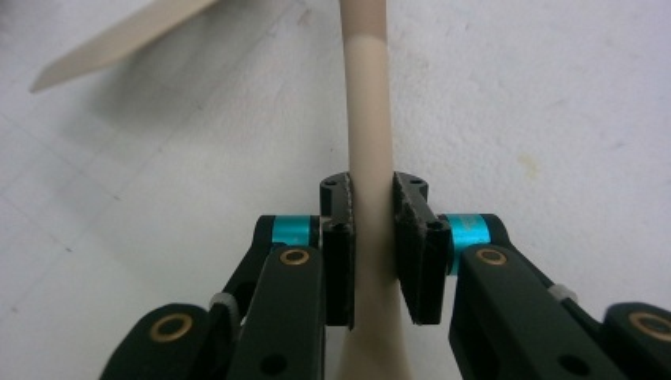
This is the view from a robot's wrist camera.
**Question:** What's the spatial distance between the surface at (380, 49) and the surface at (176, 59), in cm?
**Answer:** 9.5 centimeters

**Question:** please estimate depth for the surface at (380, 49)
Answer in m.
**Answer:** 0.112 meters.

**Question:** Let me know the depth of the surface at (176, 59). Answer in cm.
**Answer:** Approximately 15.2 centimeters.

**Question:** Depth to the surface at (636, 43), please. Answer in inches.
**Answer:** It's 5.8 inches away.

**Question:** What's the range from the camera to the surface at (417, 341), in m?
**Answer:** It's roughly 0.100 meters from the lens.

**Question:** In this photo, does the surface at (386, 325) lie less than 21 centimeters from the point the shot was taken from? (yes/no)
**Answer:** Yes.

